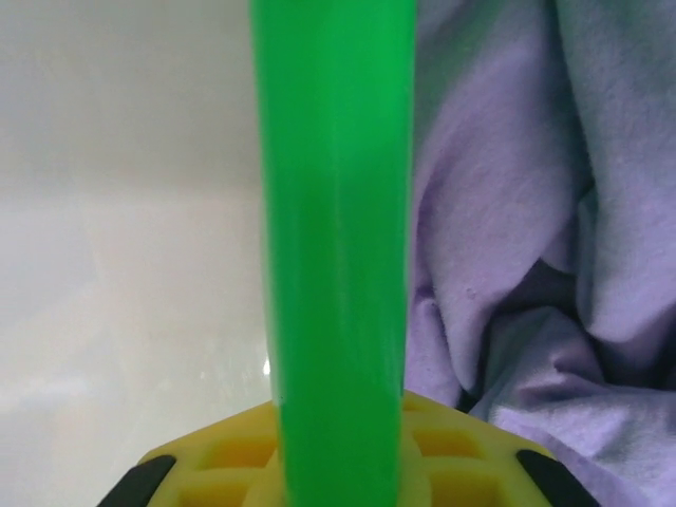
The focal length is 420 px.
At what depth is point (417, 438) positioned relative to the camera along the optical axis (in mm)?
71

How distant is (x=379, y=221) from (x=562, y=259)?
9.8cm

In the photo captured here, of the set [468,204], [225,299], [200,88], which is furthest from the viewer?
[225,299]

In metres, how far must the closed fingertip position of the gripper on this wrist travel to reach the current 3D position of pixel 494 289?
0.06

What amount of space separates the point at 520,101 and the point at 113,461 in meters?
0.20

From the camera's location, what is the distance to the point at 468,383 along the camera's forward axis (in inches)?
5.43

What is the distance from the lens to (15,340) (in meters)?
0.16

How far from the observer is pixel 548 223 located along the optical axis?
0.383 ft

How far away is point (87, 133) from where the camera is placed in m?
0.14

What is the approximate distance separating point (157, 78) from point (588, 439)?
16.6 centimetres

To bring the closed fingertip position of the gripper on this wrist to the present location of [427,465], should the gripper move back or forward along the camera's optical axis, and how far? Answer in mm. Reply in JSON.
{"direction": "back", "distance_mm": 34}

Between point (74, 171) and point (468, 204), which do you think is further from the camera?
point (74, 171)

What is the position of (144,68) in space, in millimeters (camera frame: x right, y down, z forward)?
(-64, -61, 136)

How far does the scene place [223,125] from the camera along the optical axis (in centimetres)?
14.2

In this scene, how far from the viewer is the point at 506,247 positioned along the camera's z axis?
0.392ft

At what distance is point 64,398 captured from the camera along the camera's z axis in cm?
16.6

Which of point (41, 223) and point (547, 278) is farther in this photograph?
point (41, 223)

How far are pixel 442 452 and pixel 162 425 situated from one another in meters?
0.14

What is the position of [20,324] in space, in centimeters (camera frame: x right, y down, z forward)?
(-12.1, 2.7, 15.7)

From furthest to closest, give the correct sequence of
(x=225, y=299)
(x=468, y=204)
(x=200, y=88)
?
(x=225, y=299)
(x=200, y=88)
(x=468, y=204)

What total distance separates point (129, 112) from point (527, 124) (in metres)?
0.13

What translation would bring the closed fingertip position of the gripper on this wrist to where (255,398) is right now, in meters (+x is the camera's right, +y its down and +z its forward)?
(-0.036, 0.025, 0.078)

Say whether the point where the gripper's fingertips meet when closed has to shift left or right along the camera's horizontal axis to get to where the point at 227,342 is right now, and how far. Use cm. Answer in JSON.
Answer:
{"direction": "left", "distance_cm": 4.5}

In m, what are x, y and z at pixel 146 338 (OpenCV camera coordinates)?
(-0.075, 0.033, 0.161)

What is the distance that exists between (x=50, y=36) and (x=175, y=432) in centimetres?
15.3

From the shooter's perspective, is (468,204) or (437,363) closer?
(468,204)

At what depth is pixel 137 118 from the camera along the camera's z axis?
0.458 ft
